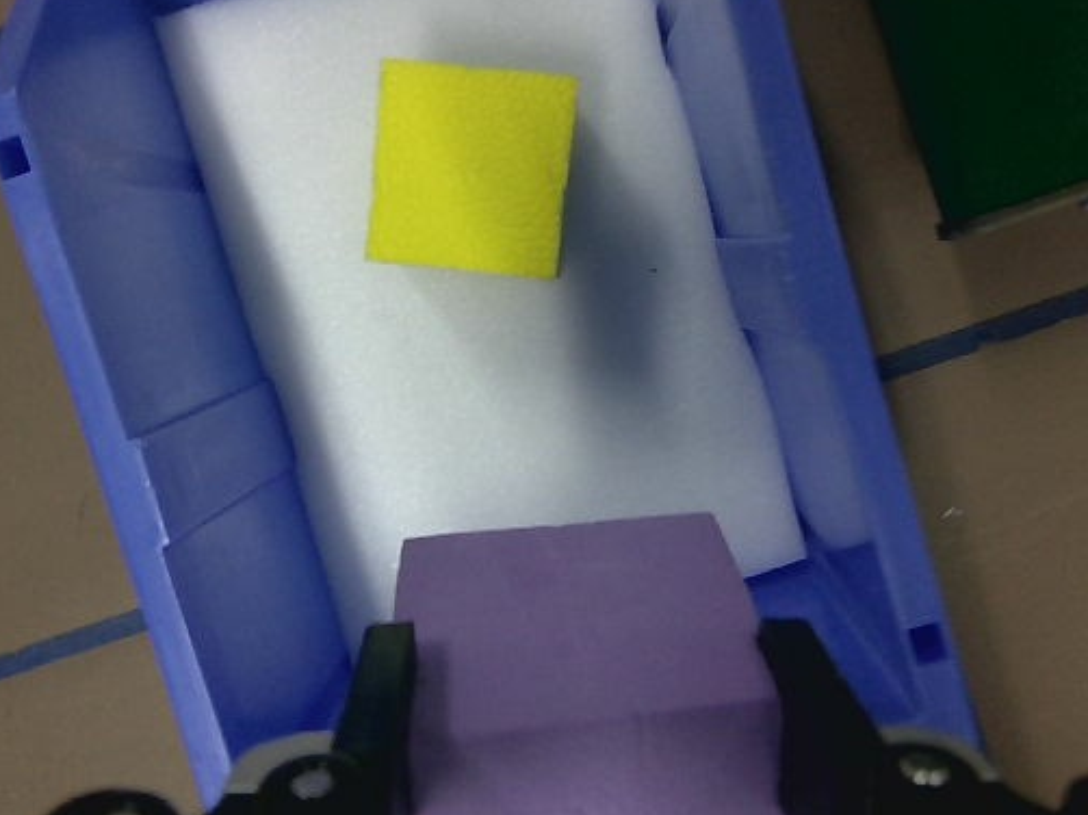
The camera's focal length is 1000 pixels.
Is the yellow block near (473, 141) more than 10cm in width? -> no
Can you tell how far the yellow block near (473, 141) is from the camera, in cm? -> 30.5
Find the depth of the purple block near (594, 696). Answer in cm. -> 14.0
